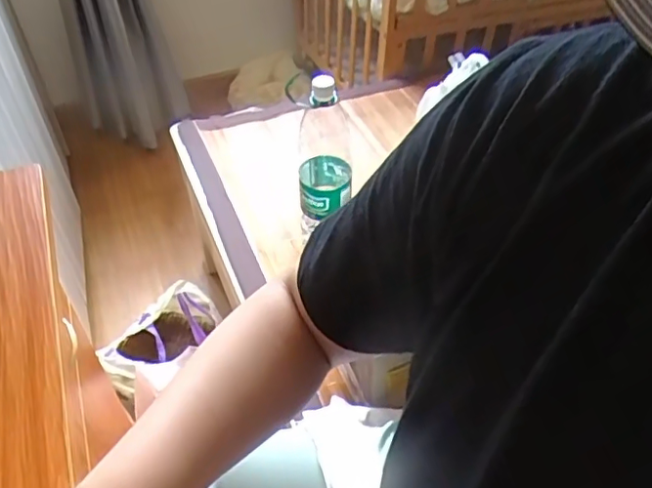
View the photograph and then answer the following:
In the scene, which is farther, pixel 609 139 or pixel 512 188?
pixel 512 188

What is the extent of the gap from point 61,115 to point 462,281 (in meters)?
1.863

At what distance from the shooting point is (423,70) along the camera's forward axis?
138.2cm

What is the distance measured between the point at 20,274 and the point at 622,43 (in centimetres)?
50.6

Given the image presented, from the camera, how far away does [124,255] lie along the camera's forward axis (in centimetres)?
147.1

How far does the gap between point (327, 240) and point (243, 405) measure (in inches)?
5.31

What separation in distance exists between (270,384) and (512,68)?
0.286m

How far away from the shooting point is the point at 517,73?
0.905 feet

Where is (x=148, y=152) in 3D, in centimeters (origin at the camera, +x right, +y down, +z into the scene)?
(-60.9, -31.3, 196.5)

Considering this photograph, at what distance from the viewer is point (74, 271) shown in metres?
1.312

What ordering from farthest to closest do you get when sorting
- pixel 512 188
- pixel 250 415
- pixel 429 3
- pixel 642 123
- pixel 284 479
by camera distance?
pixel 429 3
pixel 284 479
pixel 250 415
pixel 512 188
pixel 642 123

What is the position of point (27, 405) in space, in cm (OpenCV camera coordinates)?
(-22.1, 12.0, 42.6)

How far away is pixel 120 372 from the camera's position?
1.083m

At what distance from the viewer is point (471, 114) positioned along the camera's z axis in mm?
283

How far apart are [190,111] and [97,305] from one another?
3.645 ft

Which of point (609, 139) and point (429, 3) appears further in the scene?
point (429, 3)

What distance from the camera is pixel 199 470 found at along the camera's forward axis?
37.6cm

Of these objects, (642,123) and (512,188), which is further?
(512,188)

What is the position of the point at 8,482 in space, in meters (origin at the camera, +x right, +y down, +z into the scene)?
(-0.220, 0.166, 0.398)

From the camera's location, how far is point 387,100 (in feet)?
4.392

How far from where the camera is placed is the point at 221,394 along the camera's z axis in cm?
40.1

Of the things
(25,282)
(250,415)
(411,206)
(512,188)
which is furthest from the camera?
(25,282)

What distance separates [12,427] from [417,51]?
120.2cm
